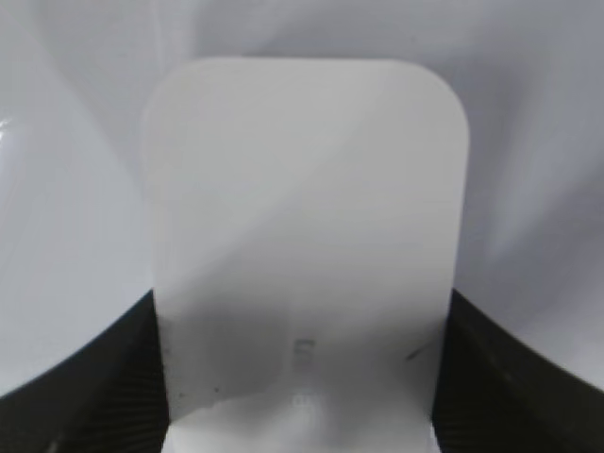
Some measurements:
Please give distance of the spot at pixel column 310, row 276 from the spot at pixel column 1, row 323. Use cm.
13.7 centimeters.
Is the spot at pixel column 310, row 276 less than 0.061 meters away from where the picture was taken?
No.
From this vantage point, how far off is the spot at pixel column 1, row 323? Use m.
0.168 meters.
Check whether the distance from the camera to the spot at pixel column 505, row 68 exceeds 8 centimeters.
Yes.
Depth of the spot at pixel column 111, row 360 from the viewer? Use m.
0.080 meters.
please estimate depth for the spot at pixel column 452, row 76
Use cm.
11.3 centimeters.
